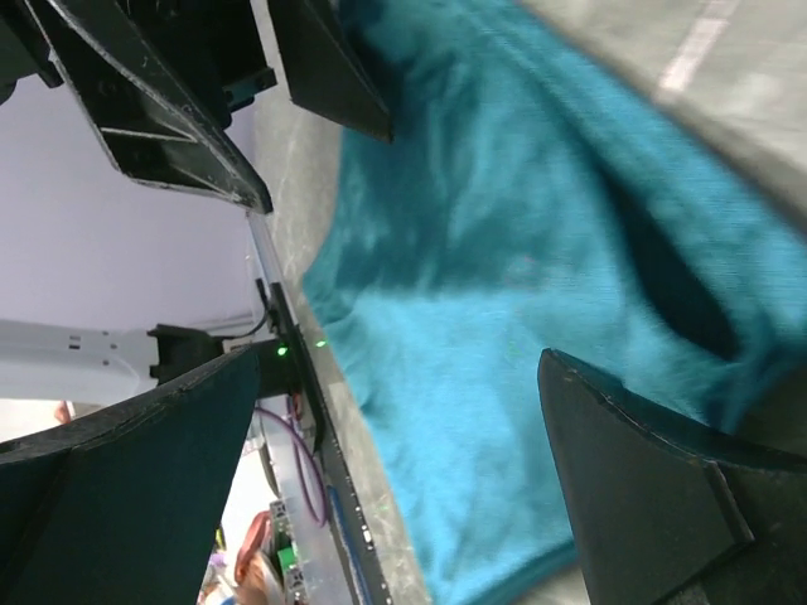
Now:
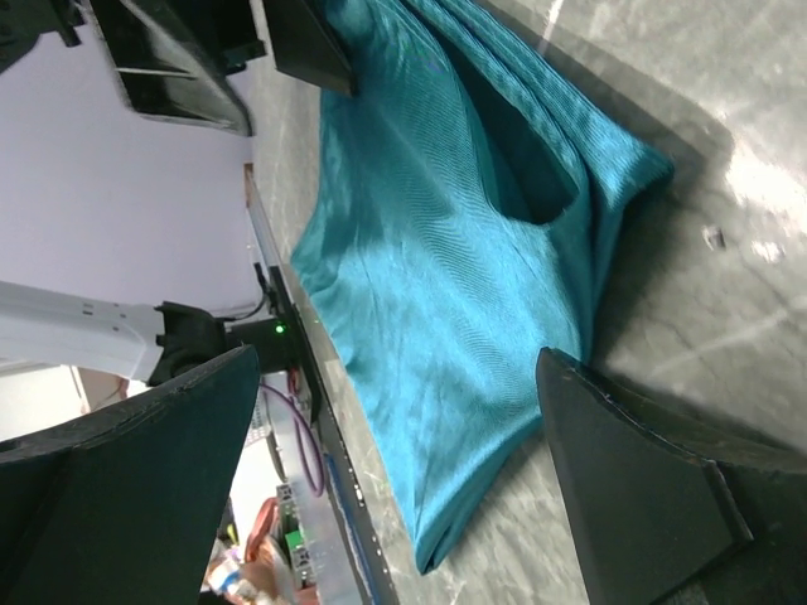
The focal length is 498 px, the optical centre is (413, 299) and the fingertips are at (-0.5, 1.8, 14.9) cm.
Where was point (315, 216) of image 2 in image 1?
[329, 241]
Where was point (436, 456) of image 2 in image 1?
[473, 535]
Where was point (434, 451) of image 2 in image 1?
[470, 527]
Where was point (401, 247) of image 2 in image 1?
[438, 302]
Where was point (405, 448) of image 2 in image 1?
[430, 509]
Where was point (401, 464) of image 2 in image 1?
[426, 526]
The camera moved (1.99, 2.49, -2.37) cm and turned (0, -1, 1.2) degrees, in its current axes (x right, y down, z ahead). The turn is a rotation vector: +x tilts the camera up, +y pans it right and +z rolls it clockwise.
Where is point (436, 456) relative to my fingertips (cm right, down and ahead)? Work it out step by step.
Match in image 1: (473, 535)
Lens distortion: small
Without the rotation = (473, 535) rotated by (0, 1, -1.2) degrees = (487, 534)
Disparity in y = 534 - 456 = 78 px
Pixels from centre = 534 - 299 = 235 px
Depth = (focal length * move down - pixels from centre * move ahead) / disparity = (498 * 2.49 - 235 * (-2.37)) / 78 = (1240.02 - (-556.95)) / 78 = 1796.97 / 78 = 23.0 cm
Right of the camera = (x - centre x) * depth / focal length = (436 - 413) * 23.0 / 498 = 1.1 cm
Down from the camera = (y - centre y) * depth / focal length = (456 - 299) * 23.0 / 498 = 7.3 cm
From the fingertips = (right, down, depth) - fingertips = (1.1, 7.3, 23.0) - (-0.5, 1.8, 14.9) = (1.6, 5.5, 8.1) cm
Between the fingers? no
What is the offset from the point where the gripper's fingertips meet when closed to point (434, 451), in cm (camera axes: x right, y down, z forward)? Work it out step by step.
Match in image 1: (470, 527)
Lens distortion: small
Without the rotation = (470, 527) rotated by (0, 1, -1.2) degrees = (484, 526)
Disparity in y = 526 - 451 = 75 px
Pixels from centre = 526 - 299 = 227 px
Depth = (focal length * move down - pixels from centre * move ahead) / disparity = (498 * 2.49 - 227 * (-2.37)) / 75 = (1240.02 - (-537.99)) / 75 = 1778.01 / 75 = 23.7 cm
Right of the camera = (x - centre x) * depth / focal length = (434 - 413) * 23.7 / 498 = 1.0 cm
Down from the camera = (y - centre y) * depth / focal length = (451 - 299) * 23.7 / 498 = 7.2 cm
From the fingertips = (right, down, depth) - fingertips = (1.0, 7.2, 23.7) - (-0.5, 1.8, 14.9) = (1.5, 5.4, 8.8) cm
Between the fingers? no
